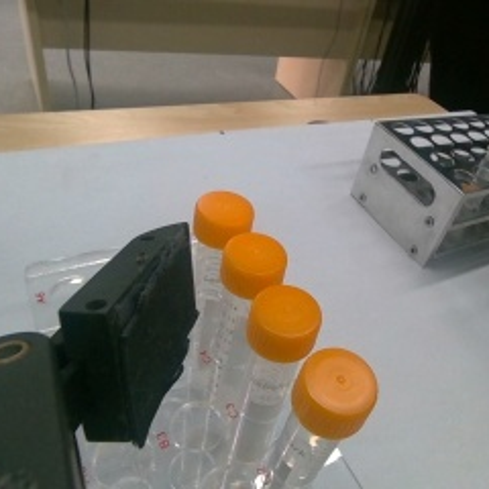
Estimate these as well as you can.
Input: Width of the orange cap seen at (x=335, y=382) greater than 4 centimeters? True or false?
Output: false
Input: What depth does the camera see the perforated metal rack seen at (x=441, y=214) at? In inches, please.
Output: Its depth is about 12.7 inches.
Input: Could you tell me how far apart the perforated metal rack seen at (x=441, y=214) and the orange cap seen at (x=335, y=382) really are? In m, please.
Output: Around 0.236 meters, point to point.
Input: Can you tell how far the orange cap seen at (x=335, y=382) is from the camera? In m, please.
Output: It's about 0.112 meters away.
